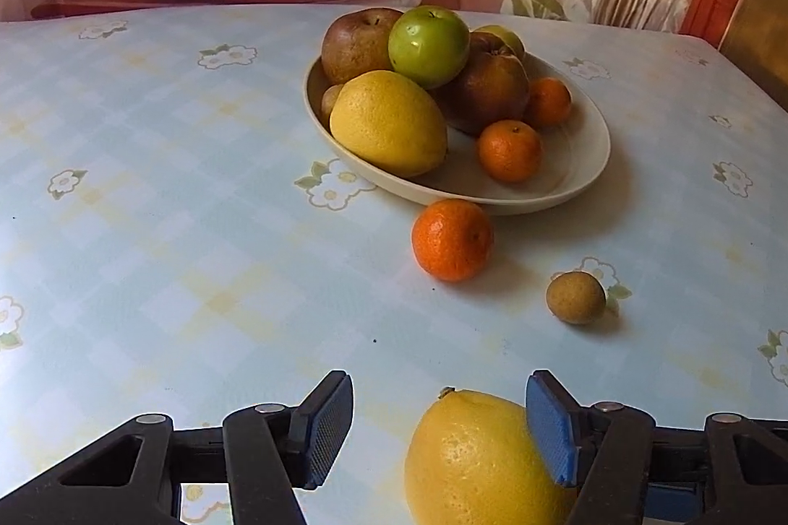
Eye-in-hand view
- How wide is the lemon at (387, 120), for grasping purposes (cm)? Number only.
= 6.2
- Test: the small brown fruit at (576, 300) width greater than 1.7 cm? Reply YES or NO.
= YES
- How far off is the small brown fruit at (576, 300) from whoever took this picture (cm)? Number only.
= 24.4
